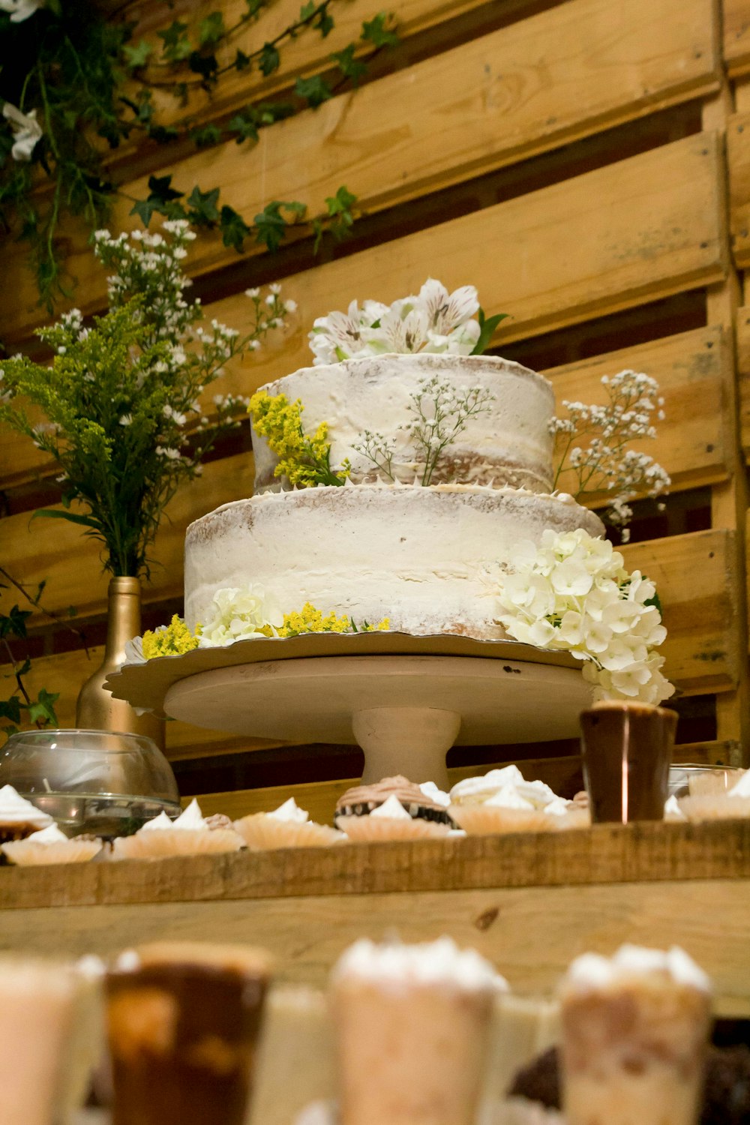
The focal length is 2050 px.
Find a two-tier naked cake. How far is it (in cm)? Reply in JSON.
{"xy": [394, 511], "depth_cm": 116.1}
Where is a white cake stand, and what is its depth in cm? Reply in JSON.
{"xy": [369, 693], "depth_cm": 112.8}
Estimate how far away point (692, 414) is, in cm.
136.9
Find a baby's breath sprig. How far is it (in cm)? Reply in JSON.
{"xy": [612, 443], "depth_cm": 138.7}
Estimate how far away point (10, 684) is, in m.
1.745
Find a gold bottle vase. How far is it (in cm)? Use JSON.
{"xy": [96, 691], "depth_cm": 136.6}
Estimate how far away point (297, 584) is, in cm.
117.3
